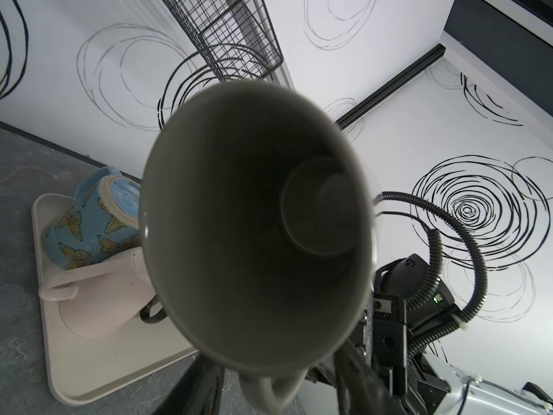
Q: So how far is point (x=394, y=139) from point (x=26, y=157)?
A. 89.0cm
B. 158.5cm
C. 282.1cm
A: A
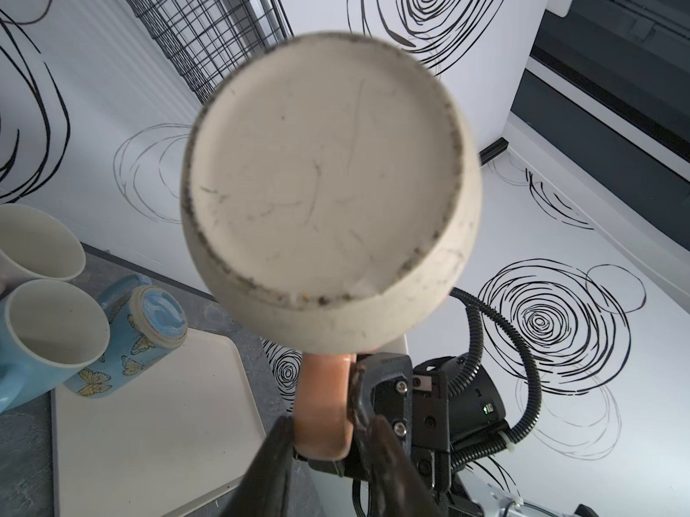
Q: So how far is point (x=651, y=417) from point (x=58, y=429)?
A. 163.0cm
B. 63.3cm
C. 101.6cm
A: C
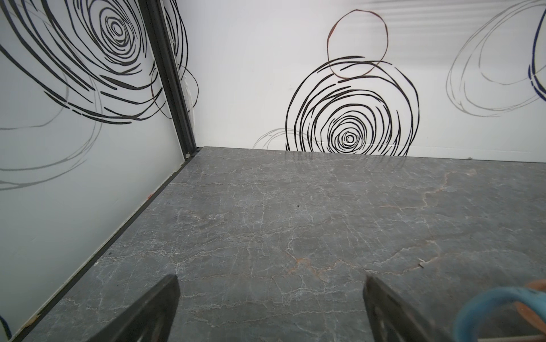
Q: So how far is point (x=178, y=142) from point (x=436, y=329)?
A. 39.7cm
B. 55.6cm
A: B
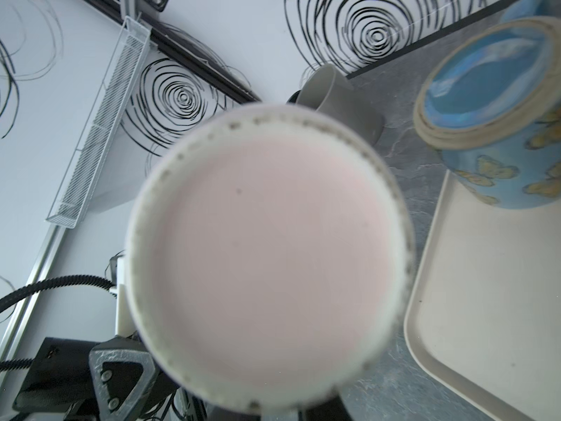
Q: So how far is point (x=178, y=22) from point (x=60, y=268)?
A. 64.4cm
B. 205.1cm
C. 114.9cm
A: A
